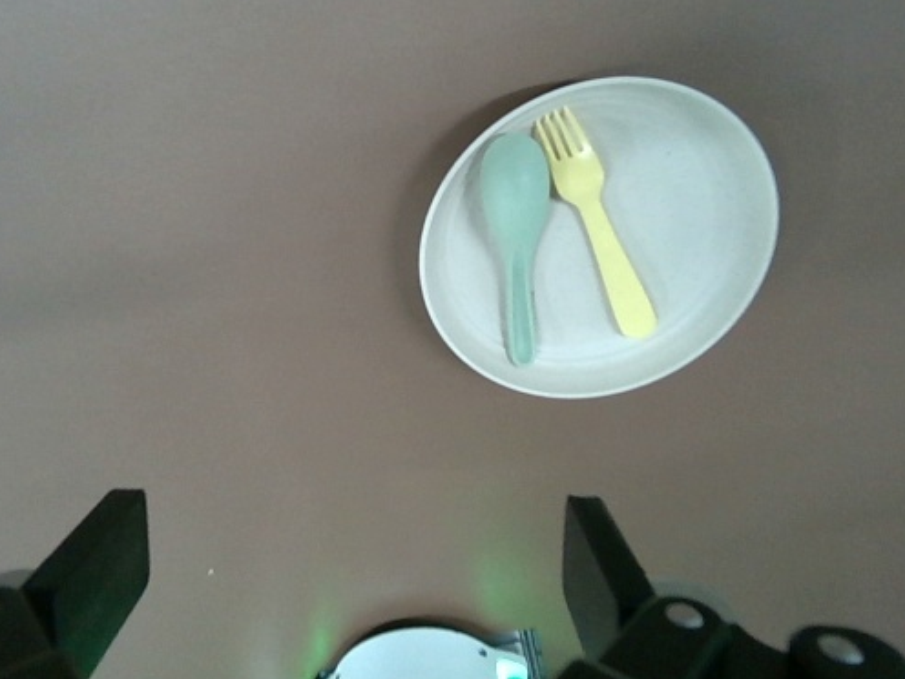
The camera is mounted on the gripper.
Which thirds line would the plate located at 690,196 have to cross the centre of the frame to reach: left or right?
left
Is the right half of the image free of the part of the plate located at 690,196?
no
